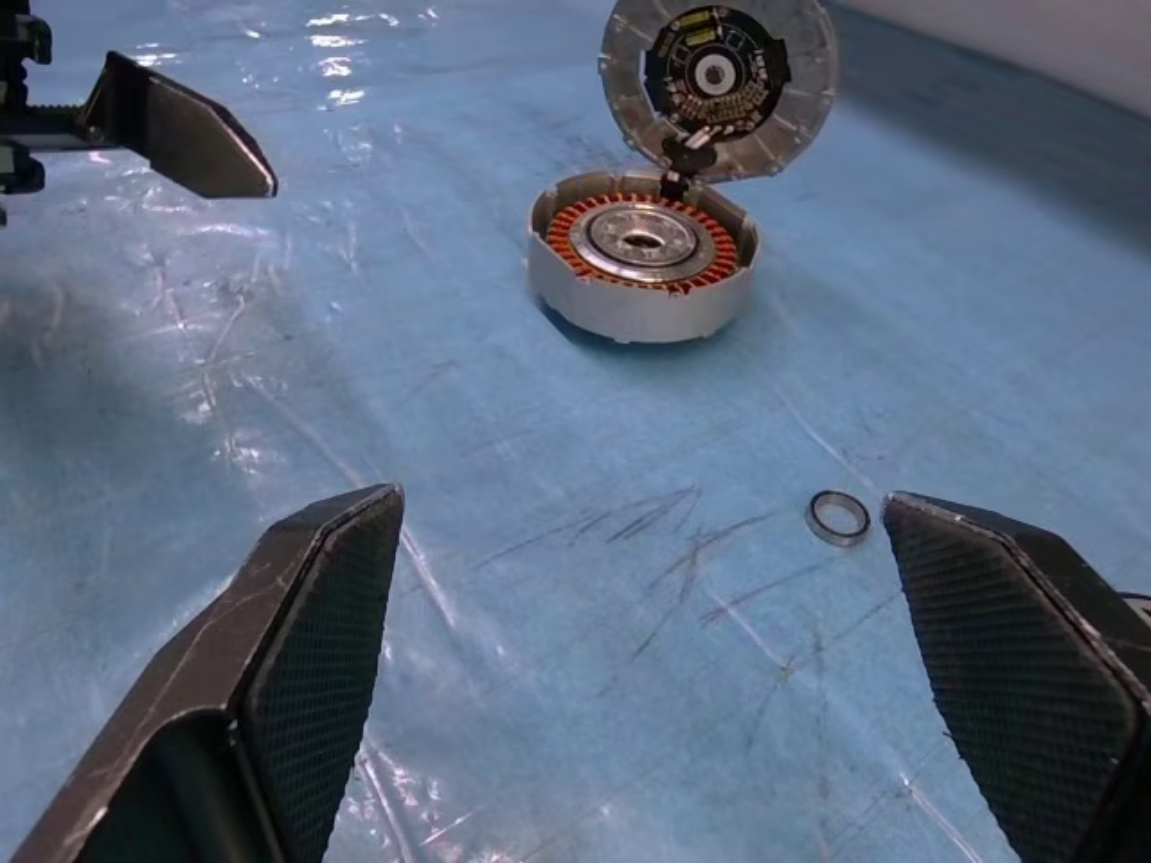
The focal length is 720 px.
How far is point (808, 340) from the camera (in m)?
0.30
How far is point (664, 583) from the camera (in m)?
0.21
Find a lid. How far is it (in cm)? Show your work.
Position in the image: (716, 88)
Endpoints: (605, 91), (835, 91)
Apparent span = 835 - 605 = 230 px
Physical span: about 9.2 cm
Depth = focal length * physical span / apparent span = 720 * 9.2 / 230 = 28.8 cm
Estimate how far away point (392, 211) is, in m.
0.35
